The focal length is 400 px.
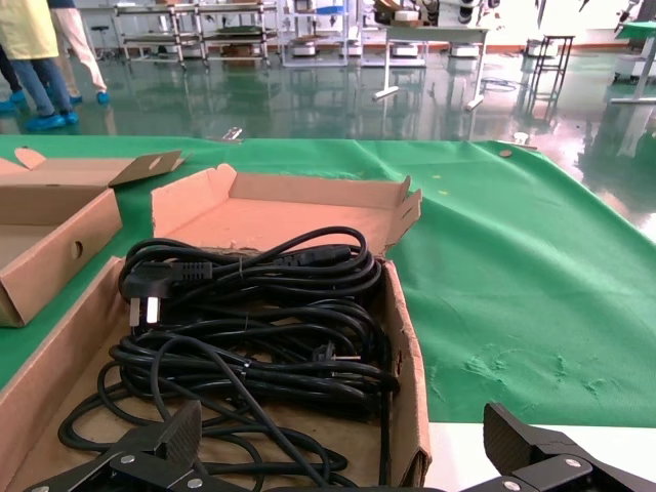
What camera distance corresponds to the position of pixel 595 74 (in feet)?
13.575

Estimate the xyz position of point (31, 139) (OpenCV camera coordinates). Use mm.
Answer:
(-574, -208, 763)

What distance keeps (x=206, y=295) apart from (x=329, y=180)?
25.5 centimetres

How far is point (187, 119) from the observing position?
10.858 ft

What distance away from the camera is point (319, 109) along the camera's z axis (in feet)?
11.184

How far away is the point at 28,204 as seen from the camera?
0.472 meters

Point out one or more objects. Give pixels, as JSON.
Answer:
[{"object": "cords", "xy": [255, 337]}]

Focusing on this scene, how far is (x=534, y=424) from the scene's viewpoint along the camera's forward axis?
0.264 metres

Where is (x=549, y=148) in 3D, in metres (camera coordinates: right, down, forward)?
(1.432, -0.651, 2.594)

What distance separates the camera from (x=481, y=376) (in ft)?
0.977

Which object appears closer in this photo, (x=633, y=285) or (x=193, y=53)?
(x=633, y=285)

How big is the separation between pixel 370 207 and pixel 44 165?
21.43 inches

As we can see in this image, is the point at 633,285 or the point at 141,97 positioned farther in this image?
the point at 141,97

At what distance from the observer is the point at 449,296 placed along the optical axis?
0.374 m

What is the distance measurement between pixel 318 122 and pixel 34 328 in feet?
9.779

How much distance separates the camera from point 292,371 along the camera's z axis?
0.263 metres

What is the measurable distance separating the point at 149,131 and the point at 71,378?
3210 millimetres

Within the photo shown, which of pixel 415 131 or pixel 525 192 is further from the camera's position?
pixel 415 131
